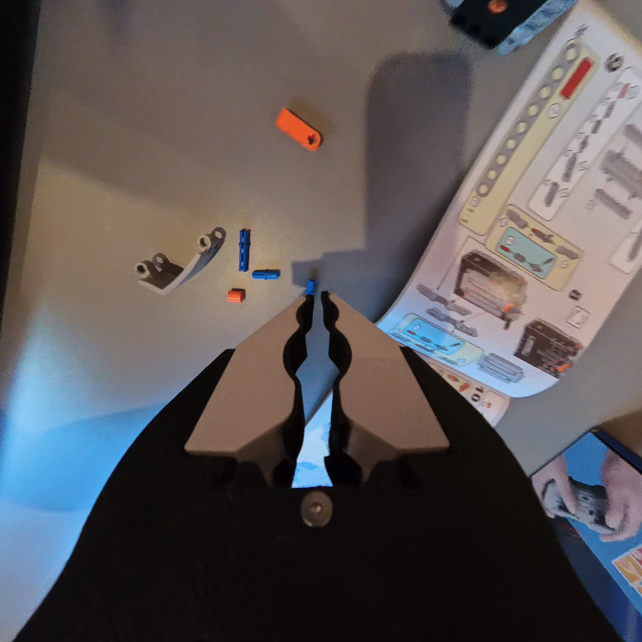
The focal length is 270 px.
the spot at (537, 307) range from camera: 0.163 m.
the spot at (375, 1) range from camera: 0.120 m.
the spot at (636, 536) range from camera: 0.169 m.
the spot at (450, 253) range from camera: 0.152 m.
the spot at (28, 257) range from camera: 0.161 m.
